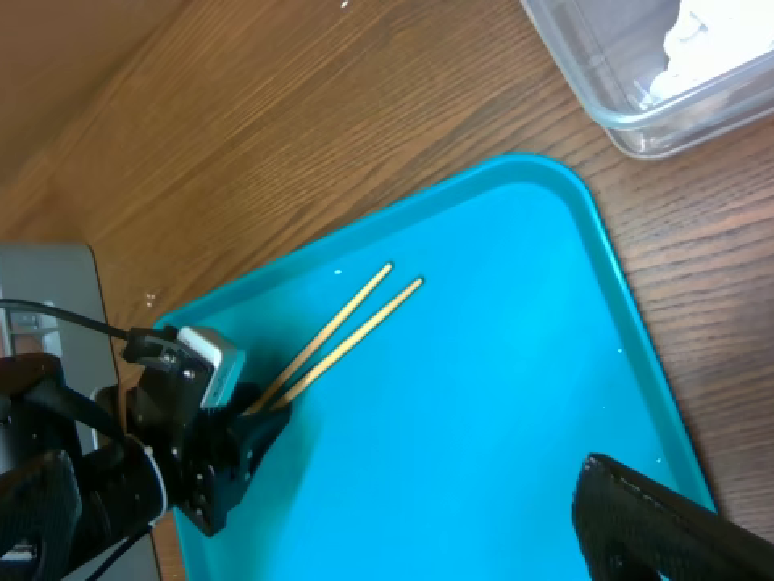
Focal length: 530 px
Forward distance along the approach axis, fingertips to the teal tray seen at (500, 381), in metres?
0.206m more.

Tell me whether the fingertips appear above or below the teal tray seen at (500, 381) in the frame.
The fingertips appear below the teal tray seen at (500, 381) in the frame.

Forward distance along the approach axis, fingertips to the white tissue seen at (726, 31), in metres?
0.200m more.

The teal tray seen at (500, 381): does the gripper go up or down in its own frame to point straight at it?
Shift down.

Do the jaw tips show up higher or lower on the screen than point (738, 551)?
In the image, the jaw tips appear higher than point (738, 551).

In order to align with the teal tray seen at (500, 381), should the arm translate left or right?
Right, judging by the image.

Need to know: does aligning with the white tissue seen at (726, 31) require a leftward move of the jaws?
No

